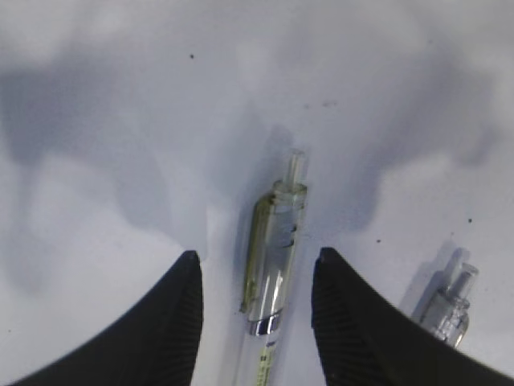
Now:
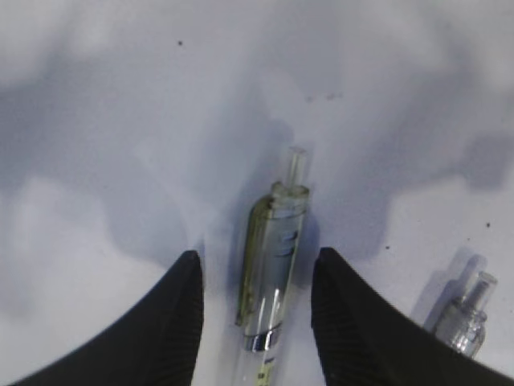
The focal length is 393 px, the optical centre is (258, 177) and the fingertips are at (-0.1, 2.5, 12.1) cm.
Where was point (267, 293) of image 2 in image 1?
[269, 282]
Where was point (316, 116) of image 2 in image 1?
[313, 121]
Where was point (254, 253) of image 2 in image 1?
[257, 246]
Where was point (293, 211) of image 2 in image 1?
[293, 207]
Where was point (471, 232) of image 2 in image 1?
[455, 228]
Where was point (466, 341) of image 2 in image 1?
[451, 326]
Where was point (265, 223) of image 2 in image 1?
[267, 218]
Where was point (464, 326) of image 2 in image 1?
[449, 312]
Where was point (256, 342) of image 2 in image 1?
[259, 326]
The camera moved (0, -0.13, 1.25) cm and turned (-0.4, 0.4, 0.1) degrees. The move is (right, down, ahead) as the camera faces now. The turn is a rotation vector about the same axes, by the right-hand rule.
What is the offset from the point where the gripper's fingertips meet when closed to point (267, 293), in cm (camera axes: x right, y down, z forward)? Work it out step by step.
Same point in image 1: (269, 282)
Lens distortion: small, but the parallax is too slight for a reliable depth
Depth: about 11.7 cm
Right of the camera = (x - centre x) * depth / focal length = (267 - 258) * 11.7 / 393 = 0.3 cm
Down from the camera = (y - centre y) * depth / focal length = (293 - 177) * 11.7 / 393 = 3.5 cm
Offset = (right, down, depth) - fingertips = (0.3, 3.5, 11.7) - (-0.1, 2.5, 12.1) = (0.4, 1.0, -0.4) cm
Is that point where the fingertips would close? yes
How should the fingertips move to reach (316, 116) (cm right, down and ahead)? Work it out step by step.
Same point in image 1: (313, 121)
Lens distortion: small
Without the rotation = (313, 121) rotated by (0.4, -0.4, -0.1) degrees = (310, 118)
Parallax in x = 310 - 316 = -6 px, too small to triangulate
Depth: about 11.1 cm
Right of the camera = (x - centre x) * depth / focal length = (316 - 258) * 11.1 / 393 = 1.6 cm
Down from the camera = (y - centre y) * depth / focal length = (116 - 177) * 11.1 / 393 = -1.7 cm
Offset = (right, down, depth) - fingertips = (1.6, -1.7, 11.1) - (-0.1, 2.5, 12.1) = (1.7, -4.2, -1.0) cm
Is that point where the fingertips would close? no
